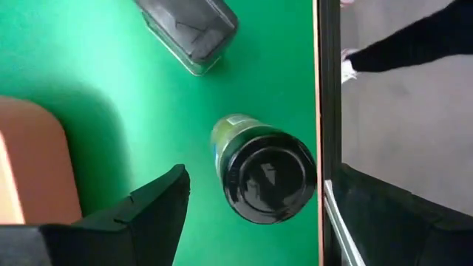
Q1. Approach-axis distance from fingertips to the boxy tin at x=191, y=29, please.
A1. 2.3 centimeters

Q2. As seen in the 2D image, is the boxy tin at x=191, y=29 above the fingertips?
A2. yes

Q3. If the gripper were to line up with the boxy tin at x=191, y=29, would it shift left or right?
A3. left

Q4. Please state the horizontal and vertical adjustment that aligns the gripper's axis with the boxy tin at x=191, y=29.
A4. left: 3.2 centimeters / up: 6.3 centimeters

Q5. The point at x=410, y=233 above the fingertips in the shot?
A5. no

